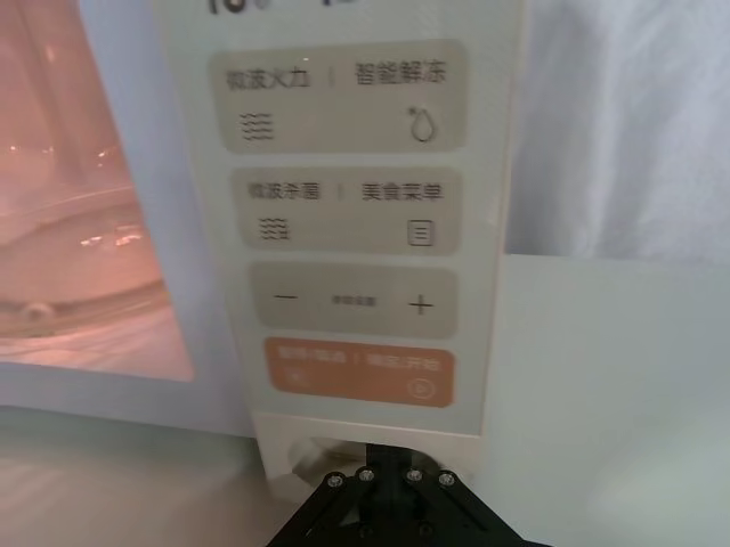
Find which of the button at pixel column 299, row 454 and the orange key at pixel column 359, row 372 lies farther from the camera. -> the button
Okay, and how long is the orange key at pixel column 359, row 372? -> about 2.3 inches
